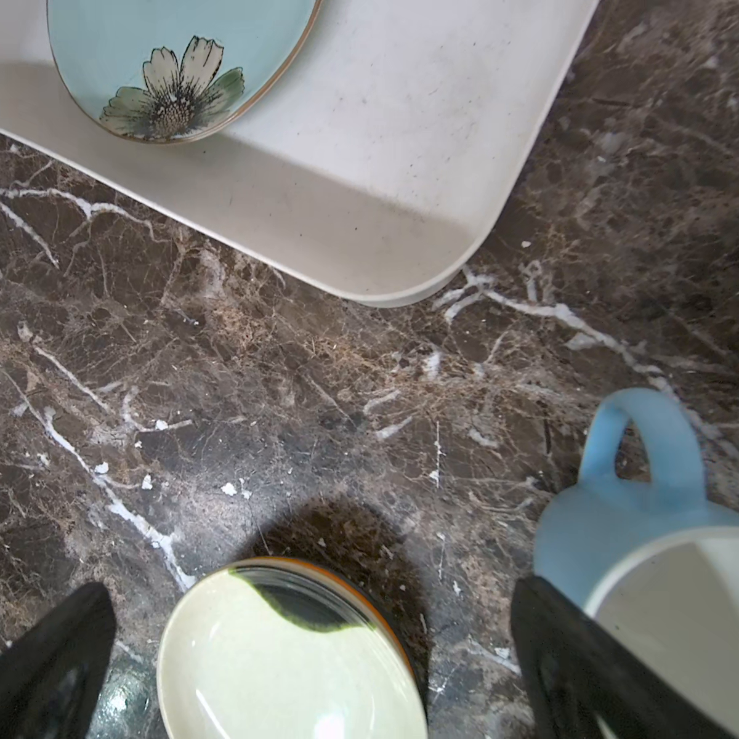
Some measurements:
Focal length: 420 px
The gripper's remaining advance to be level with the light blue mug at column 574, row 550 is 3.8 cm.
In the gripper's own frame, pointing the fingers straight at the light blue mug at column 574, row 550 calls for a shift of 9.1 cm right and 3.0 cm down.
